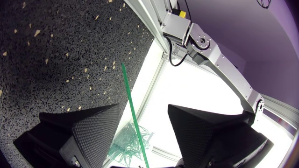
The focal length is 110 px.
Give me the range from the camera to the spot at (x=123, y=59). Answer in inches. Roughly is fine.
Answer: The range from the camera to the spot at (x=123, y=59) is 7 inches.
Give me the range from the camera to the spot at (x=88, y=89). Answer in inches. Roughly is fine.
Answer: The range from the camera to the spot at (x=88, y=89) is 5 inches.
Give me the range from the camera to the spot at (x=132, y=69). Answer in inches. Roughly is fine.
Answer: The range from the camera to the spot at (x=132, y=69) is 10 inches.
